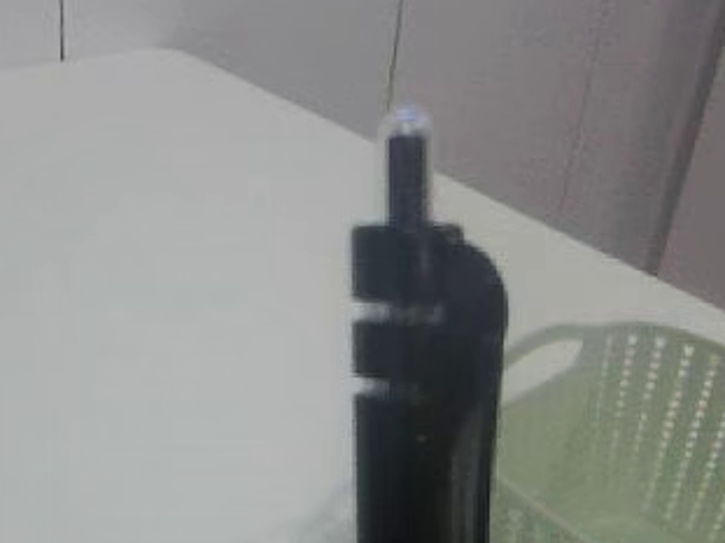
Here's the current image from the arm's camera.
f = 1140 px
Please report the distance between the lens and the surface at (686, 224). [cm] 180.6 cm
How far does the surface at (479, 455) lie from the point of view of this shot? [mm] 111 mm
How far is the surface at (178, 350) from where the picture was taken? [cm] 60.0 cm
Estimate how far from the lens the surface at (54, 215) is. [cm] 72.4 cm
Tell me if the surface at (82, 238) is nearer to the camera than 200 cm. yes
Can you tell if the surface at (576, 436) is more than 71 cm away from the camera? no
